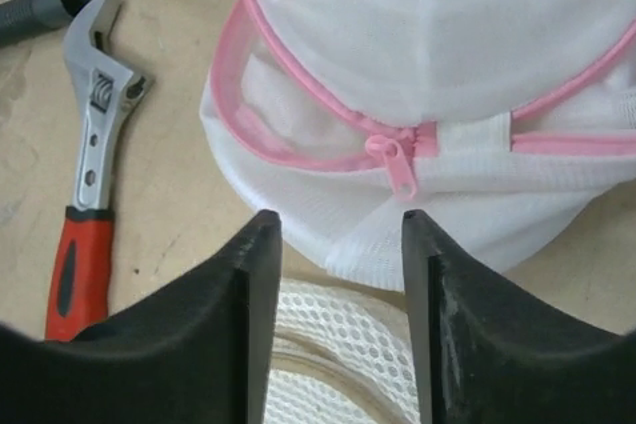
To blur out the part of the pink-trimmed laundry bag at (491, 42) for privacy, which half of the image should I blur, left or right?
Answer: right
Was the camera aimed too far right to have the pink-trimmed laundry bag at (491, 42) centred?
Answer: no
